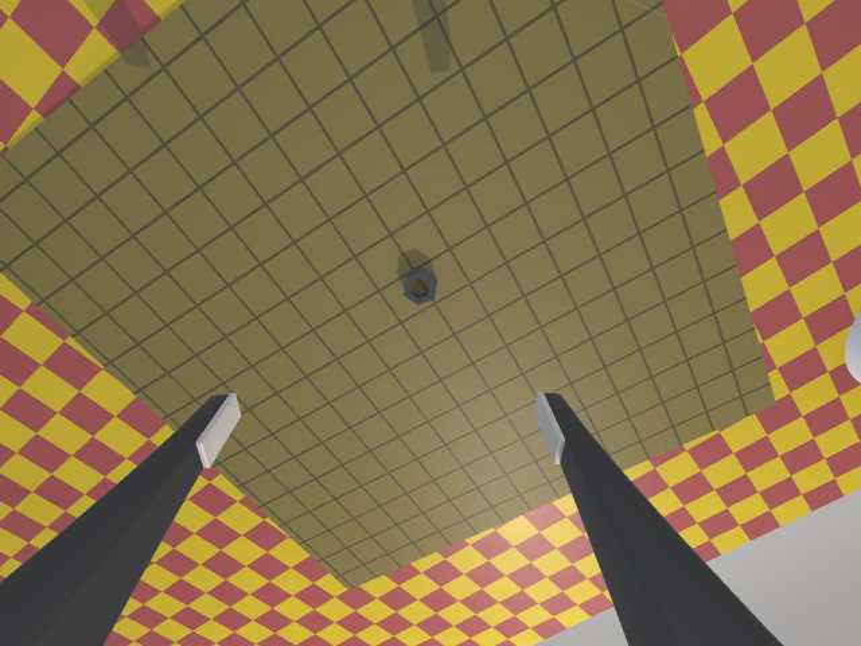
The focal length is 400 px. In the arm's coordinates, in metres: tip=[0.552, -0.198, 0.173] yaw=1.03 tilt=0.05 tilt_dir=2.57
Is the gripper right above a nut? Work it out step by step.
Nut: pixel (423, 295)
Where the gripper would land: (399, 308)
Gap right in the image ≈ 0.013 m
Gap up in the image ≈ 0.009 m
Image right, in the arm's axes = (cos(yaw), sin(yaw)) = (cos(1.03), sin(1.03)) = (0.515, 0.857)
Image up, in the arm's axes = (-sin(yaw), cos(yaw)) = (-0.857, 0.515)
Move = gap right * image right + gap up * image up = 0.013 * (0.515, 0.857) + 0.009 * (-0.857, 0.515) = (-0.001, 0.016) m
Target = tip + move = (0.552, -0.198) + (-0.001, 0.016) = (0.551, -0.182) m
Distance to move = sqrt((-0.001)^2 + 0.016^2) = 0.016 m
Lined up (within 0.02 m)? 0.016 < 0.02, so yes
